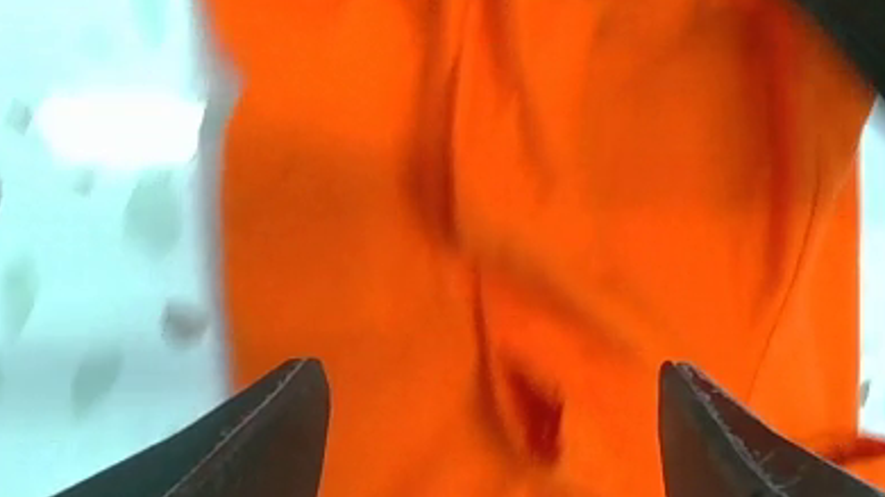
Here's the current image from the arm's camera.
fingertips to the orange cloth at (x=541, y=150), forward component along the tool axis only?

3.3 inches

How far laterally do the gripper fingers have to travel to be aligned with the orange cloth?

0.4 inches to the right

